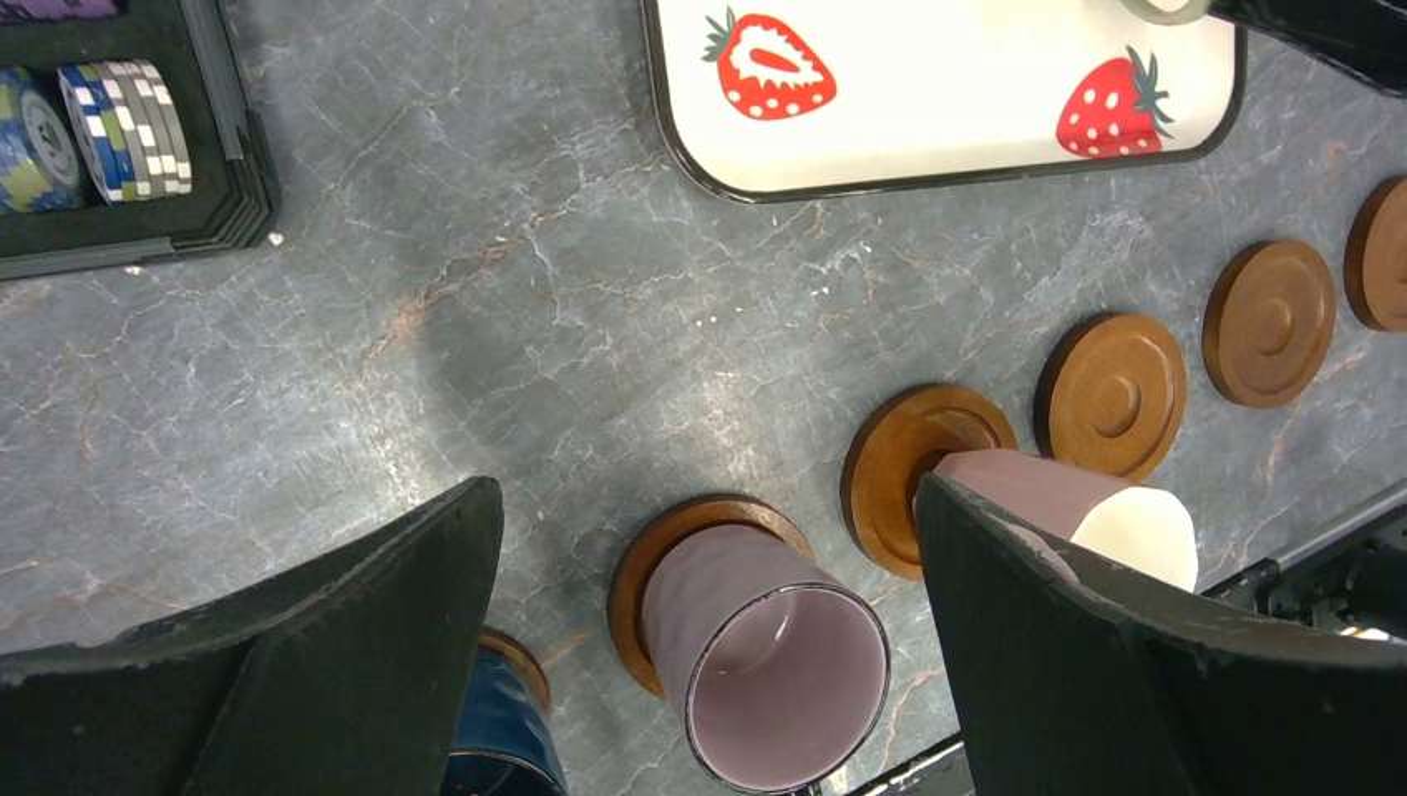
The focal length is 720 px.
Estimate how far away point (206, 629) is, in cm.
7.3
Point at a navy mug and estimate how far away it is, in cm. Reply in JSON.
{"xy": [515, 720], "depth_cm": 27.2}
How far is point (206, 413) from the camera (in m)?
0.279
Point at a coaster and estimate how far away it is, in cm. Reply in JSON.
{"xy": [705, 513], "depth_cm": 34.7}
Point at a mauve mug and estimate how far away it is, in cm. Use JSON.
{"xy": [764, 639], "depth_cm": 36.4}
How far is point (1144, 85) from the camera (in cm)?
40.3
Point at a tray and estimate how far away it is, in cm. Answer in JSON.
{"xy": [833, 98], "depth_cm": 34.2}
